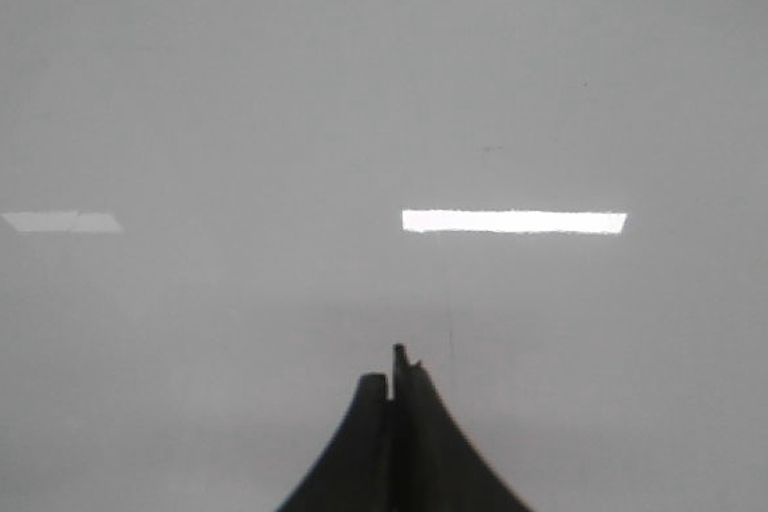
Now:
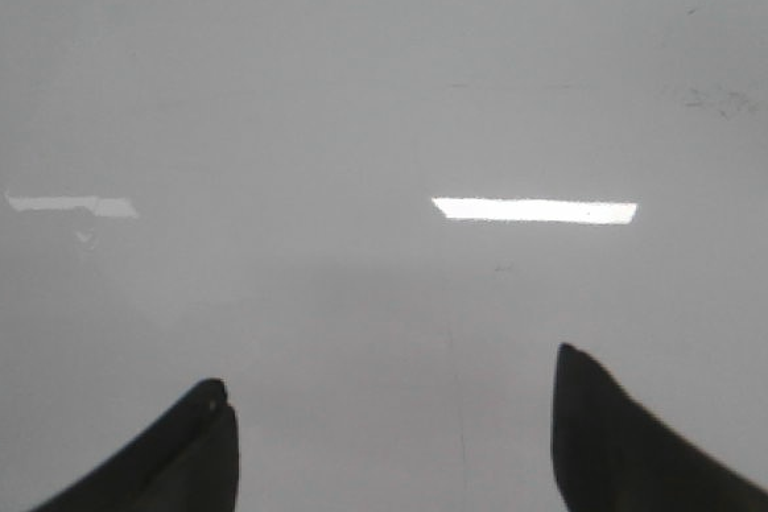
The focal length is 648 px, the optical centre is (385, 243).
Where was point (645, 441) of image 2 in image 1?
on the gripper
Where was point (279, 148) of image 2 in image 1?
[248, 24]
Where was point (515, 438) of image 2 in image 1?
[508, 331]
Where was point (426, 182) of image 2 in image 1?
[409, 56]
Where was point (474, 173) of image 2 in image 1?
[461, 45]
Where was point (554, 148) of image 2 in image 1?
[548, 15]
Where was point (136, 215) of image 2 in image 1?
[93, 102]
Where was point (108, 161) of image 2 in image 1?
[63, 44]
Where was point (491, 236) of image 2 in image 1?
[480, 113]
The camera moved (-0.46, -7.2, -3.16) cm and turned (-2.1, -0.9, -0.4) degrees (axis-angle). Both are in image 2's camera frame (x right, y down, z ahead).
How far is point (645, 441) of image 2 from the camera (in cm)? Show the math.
Match in image 1: it moves with the camera, so can't triangulate
Depth by eye ~ 8.7 cm
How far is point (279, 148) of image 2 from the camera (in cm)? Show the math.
Match in image 1: (248, 24)
Lens distortion: small
Corrected for the turn = (248, 24) rotated by (2.1, 0.9, 0.4) degrees = (258, -3)
Shift in y = -3 - 148 = -151 px
Pixels from centre = -3 - 243 = -246 px
Depth = (focal length * move down - pixels from centre * move ahead) / shift = (648 * (-7.2) - (-246) * (-3.16)) / (-151) = (-4665.6 - 777.36) / (-151) = -5442.96 / (-151) = 36.0 cm
